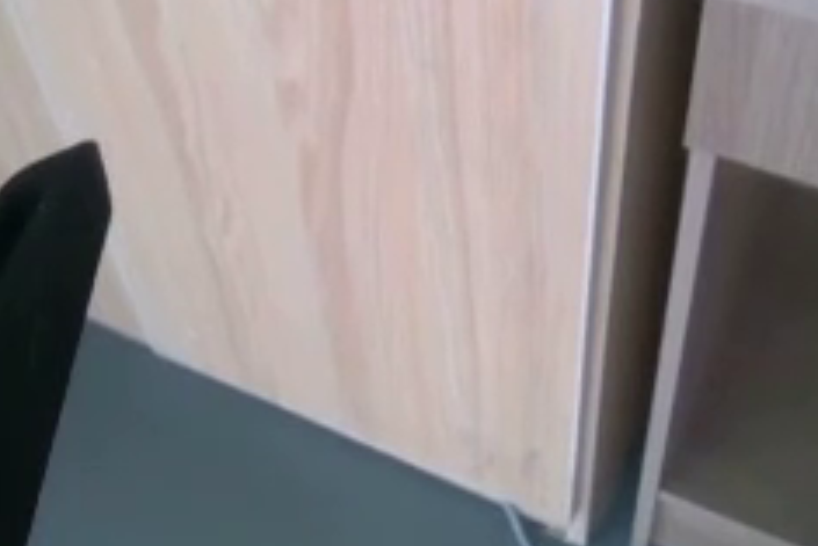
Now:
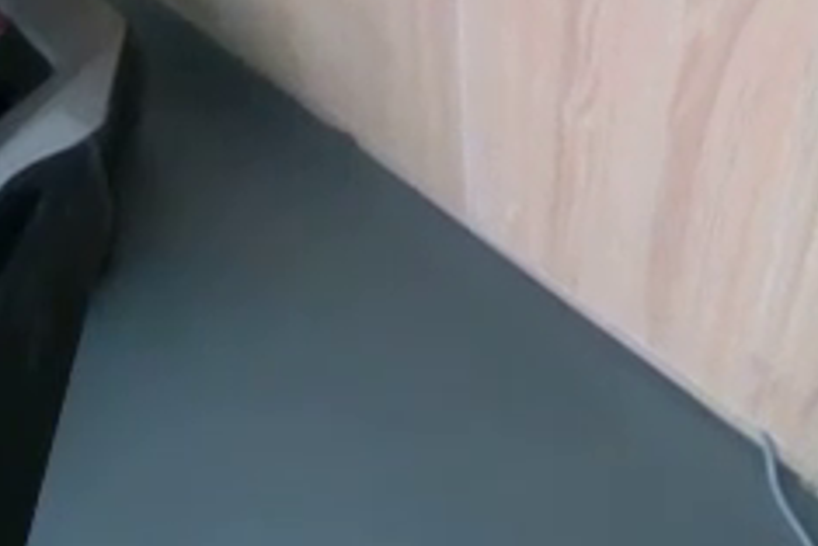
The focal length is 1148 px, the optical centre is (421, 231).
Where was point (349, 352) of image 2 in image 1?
[61, 524]
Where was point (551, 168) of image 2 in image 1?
[215, 289]
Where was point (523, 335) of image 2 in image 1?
[242, 454]
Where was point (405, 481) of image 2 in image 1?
out of view
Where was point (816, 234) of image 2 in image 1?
[478, 312]
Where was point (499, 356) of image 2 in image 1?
[221, 484]
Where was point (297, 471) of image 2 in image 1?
out of view
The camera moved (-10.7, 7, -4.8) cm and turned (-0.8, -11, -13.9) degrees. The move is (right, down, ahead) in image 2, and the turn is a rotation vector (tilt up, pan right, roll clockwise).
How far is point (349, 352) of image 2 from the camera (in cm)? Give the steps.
Match in image 1: (61, 524)
Lens distortion: small
With the camera's turn undone = (61, 524) rotated by (0.8, 11, 13.9) degrees = (237, 430)
Shift in x = 237 - 349 = -112 px
Pixels from centre = 237 - 421 = -184 px
Depth = (focal length * move right - pixels from centre * move ahead) / shift = (1148 * (-10.7) - (-184) * (-4.8)) / (-112) = (-12283.6 - 883.2) / (-112) = -13166.8 / (-112) = 117.6 cm
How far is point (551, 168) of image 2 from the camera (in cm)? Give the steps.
Match in image 1: (215, 289)
Lens distortion: small
With the camera's turn undone = (215, 289) rotated by (0.8, 11, 13.9) degrees = (430, 248)
Shift in x = 430 - 551 = -121 px
Pixels from centre = 430 - 421 = 9 px
Depth = (focal length * move right - pixels from centre * move ahead) / shift = (1148 * (-10.7) - 9 * (-4.8)) / (-121) = (-12283.6 - (-43.2)) / (-121) = -12240.4 / (-121) = 101.2 cm
